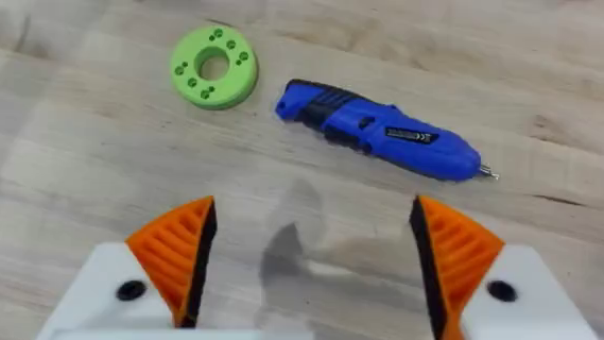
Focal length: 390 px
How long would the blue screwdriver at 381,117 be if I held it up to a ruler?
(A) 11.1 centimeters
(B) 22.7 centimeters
(B)
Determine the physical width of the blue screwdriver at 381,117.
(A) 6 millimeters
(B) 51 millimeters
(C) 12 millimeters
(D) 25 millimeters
(B)
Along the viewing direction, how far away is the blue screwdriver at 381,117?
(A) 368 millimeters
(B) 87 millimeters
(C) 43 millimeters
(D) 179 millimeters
(A)
